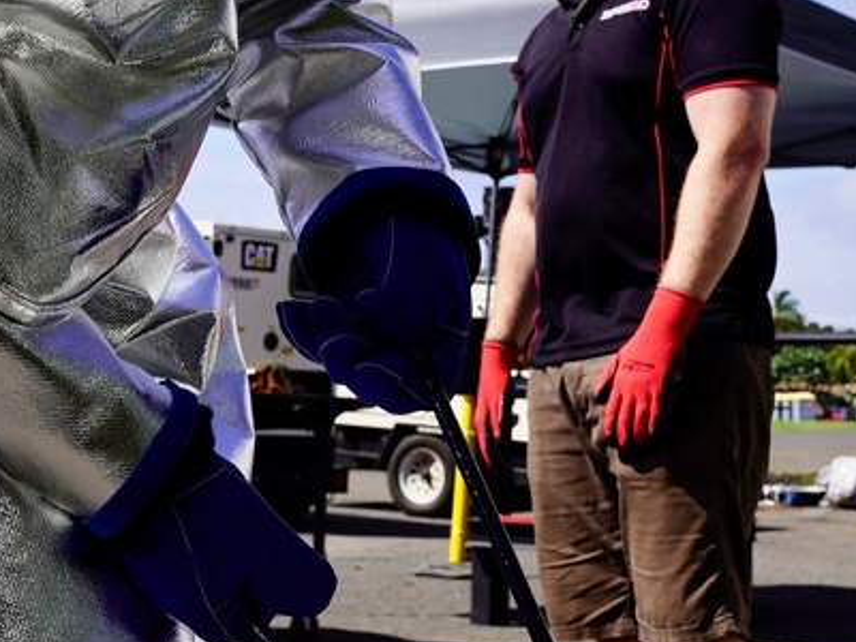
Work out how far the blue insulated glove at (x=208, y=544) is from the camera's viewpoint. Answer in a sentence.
The photo places the blue insulated glove at (x=208, y=544) at a depth of 1.77 metres.
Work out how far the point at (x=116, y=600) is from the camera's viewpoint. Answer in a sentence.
The photo places the point at (x=116, y=600) at a depth of 1.85 metres.
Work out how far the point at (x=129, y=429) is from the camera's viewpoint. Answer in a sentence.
The photo places the point at (x=129, y=429) at a depth of 1.79 metres.
